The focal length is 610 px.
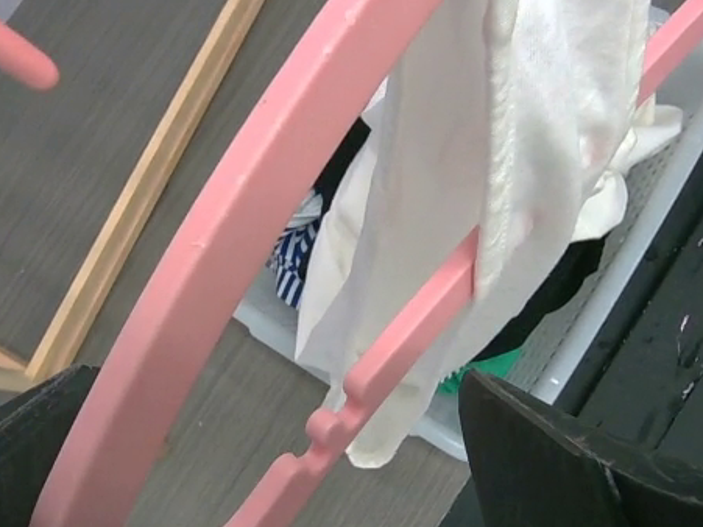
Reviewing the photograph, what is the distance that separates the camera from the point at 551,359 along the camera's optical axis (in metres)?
0.42

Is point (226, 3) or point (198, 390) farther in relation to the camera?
point (226, 3)

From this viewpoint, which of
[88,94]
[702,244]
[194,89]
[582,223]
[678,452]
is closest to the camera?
[582,223]

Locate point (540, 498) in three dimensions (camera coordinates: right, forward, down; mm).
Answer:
(32, 103, 39)

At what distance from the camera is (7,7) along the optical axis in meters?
0.70

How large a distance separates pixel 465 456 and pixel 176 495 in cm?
27.2

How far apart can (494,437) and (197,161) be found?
0.54 meters

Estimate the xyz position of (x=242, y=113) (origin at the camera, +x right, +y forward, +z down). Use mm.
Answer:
(-110, 618, -151)

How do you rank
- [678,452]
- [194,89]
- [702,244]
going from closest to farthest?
[678,452] → [702,244] → [194,89]

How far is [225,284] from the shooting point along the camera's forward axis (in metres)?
0.09

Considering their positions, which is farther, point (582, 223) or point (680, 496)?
point (582, 223)

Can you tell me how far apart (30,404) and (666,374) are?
0.50m

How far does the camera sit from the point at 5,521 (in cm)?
8.7

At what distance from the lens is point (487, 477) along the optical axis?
12.8cm

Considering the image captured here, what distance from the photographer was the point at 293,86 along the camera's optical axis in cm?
8.5

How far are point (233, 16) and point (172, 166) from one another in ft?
0.52

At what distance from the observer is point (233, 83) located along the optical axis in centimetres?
62.8

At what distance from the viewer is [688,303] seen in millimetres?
511

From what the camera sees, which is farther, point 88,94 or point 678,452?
point 88,94

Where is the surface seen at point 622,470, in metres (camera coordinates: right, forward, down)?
(0.037, 0.085, 0.028)

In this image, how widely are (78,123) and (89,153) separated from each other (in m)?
0.04

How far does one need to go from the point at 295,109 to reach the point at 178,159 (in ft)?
1.83

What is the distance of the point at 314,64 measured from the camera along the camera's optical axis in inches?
3.34
